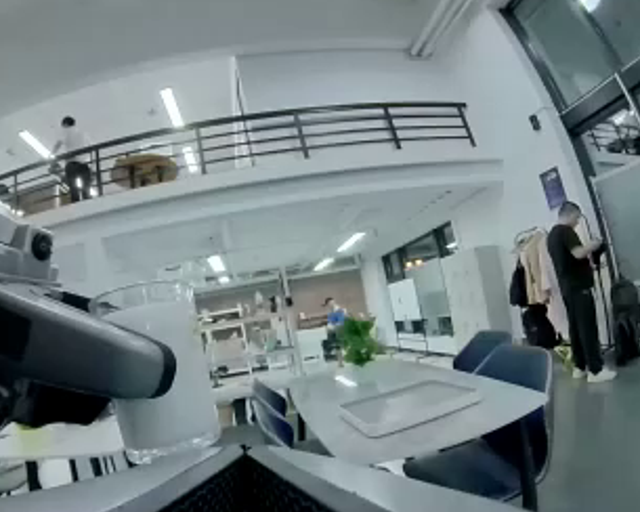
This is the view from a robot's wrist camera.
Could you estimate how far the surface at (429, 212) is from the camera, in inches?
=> 234.8
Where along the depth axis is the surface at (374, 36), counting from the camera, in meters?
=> 4.598
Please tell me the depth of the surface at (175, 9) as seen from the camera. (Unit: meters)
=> 3.278
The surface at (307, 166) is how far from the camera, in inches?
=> 142.7
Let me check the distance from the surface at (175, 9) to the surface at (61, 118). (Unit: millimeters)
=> 2585
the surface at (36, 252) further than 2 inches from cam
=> yes
